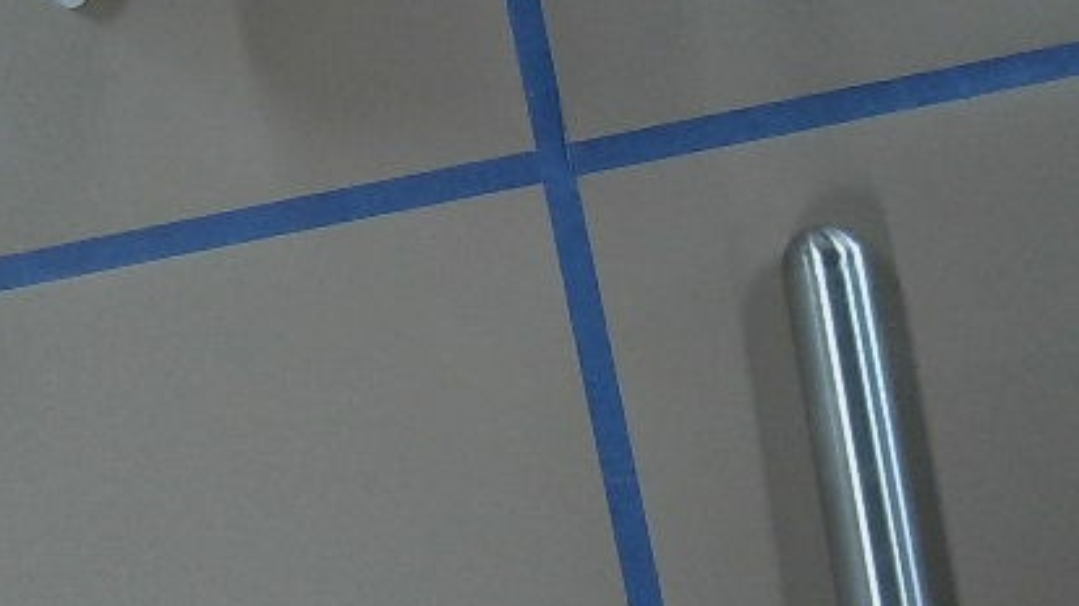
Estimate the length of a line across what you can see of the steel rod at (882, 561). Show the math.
True span ≈ 2.5 cm
Edges: (835, 569), (925, 554)
Span in pixels = √((925 - 835)² + (569 - 554)²) = 91 px
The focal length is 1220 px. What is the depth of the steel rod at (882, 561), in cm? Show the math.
Depth = focal length · true span / span in pixels = 1220 · 2.5 / 91 = 33.5 cm
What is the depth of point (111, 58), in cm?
35.4
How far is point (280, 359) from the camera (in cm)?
35.1
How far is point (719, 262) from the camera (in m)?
0.352
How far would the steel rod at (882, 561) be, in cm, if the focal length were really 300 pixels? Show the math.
Depth = focal length · true span / span in pixels = 300 · 2.5 / 91 = 8.2 cm
